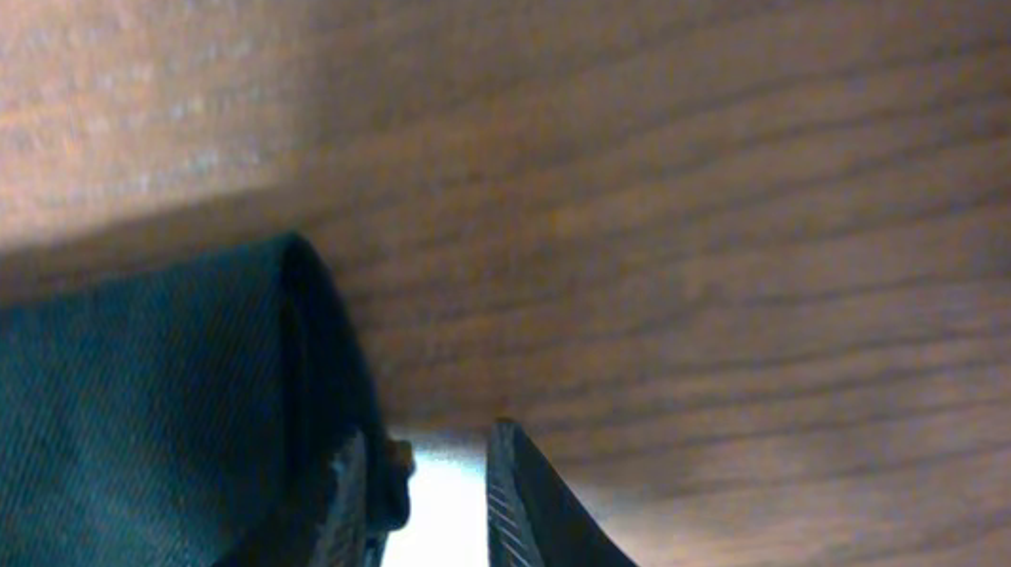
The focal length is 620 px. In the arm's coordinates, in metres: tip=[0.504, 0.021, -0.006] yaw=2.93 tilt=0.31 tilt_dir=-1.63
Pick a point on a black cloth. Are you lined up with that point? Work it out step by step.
Black cloth: at (71, 437)
Where the gripper would land: (425, 456)
Offset right in the picture ≈ -0.051 m
Offset up in the picture ≈ 0.006 m
Picture right, in the arm's axes = (cos(yaw), sin(yaw)) = (cos(2.93), sin(2.93)) = (-0.978, 0.210)
Picture up, in the arm's axes = (-sin(yaw), cos(yaw)) = (-0.210, -0.978)
Move = offset right × picture right + offset up × picture up = -0.051 × (-0.978, 0.210) + 0.006 × (-0.210, -0.978) = (0.049, -0.017) m
Goal = tip + move = (0.504, 0.021) + (0.049, -0.017) = (0.553, 0.004) m
Length of the move = √(0.049² + (-0.017)²) = 0.052 m
Lined up (within 0.02 m)? 0.052 ≥ 0.02, so no
